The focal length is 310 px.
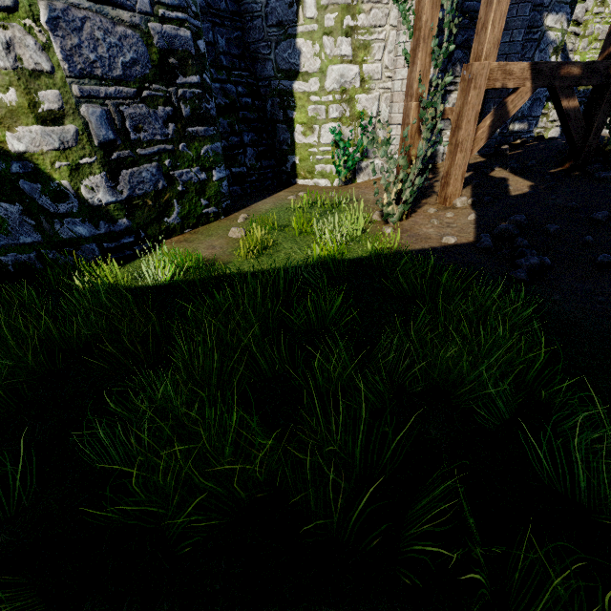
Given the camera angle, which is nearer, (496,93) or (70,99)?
(70,99)

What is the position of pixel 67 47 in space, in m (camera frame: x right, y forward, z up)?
(-3.08, 3.95, 3.34)

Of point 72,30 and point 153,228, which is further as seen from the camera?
point 153,228

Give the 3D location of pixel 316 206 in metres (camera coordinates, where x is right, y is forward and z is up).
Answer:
(0.27, 7.50, 2.42)

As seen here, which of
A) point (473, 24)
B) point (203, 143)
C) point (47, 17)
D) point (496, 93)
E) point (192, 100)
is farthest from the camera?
point (496, 93)

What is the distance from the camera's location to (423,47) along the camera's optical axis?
16.1ft

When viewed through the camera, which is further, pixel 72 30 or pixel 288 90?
pixel 288 90

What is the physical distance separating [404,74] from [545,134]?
27.1 ft

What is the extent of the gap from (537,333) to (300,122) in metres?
8.38

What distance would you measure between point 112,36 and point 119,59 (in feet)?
0.83

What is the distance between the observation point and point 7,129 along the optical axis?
3994 millimetres

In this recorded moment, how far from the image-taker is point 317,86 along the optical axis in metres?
8.15

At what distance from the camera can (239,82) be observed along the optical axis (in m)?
8.50

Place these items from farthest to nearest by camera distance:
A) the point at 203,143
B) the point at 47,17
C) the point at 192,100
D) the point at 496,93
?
the point at 496,93
the point at 203,143
the point at 192,100
the point at 47,17

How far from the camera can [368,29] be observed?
755 centimetres

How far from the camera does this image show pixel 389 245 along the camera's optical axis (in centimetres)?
486

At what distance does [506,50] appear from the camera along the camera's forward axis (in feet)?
26.5

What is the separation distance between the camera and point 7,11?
3.52 m

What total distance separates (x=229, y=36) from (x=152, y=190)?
231 inches

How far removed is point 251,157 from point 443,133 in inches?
228

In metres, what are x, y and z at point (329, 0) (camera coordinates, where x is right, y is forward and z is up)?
(0.57, 7.19, 7.18)

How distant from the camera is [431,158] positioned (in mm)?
9391

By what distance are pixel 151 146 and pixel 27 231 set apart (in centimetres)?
232
